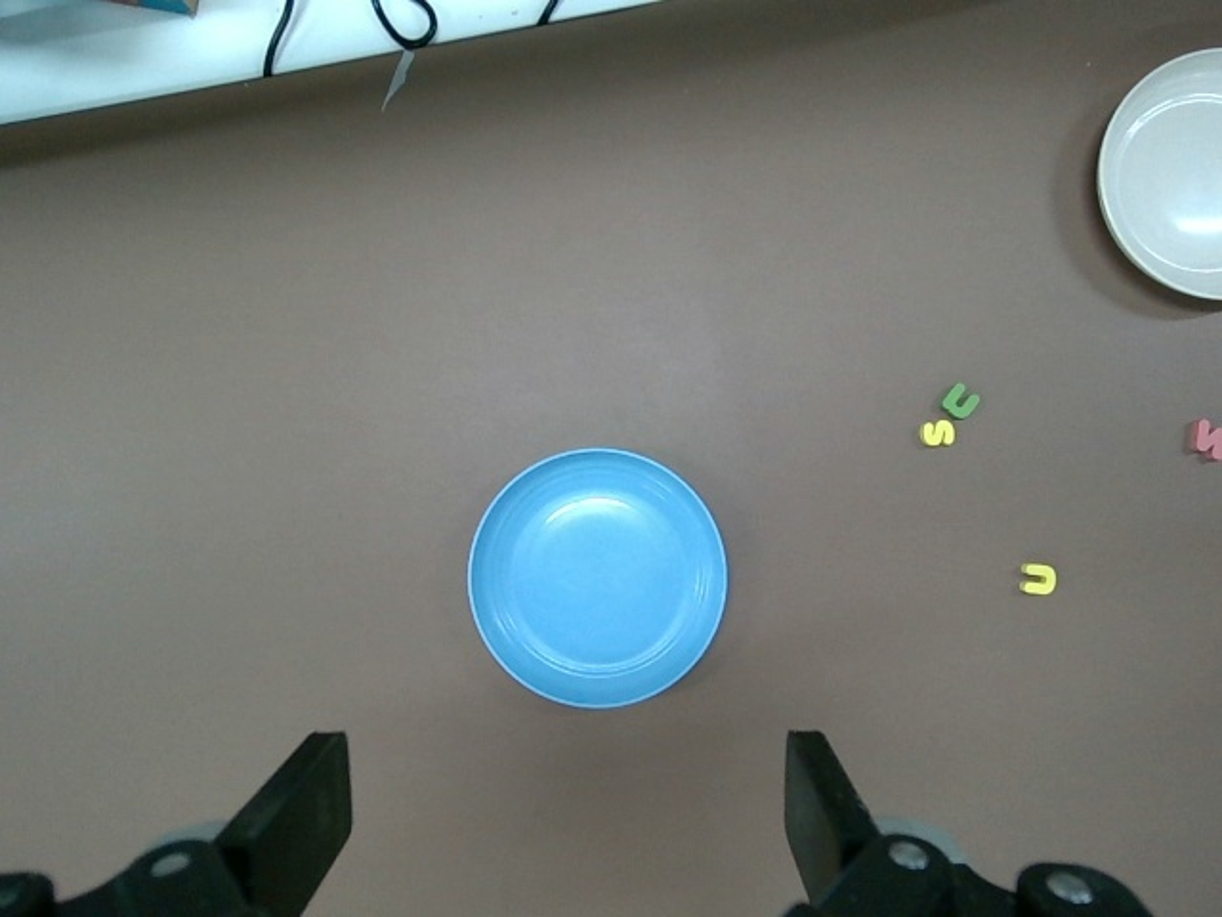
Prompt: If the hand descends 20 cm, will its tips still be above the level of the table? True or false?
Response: true

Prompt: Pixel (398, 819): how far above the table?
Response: ~0.0 cm

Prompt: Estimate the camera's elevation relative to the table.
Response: ~59.0 cm

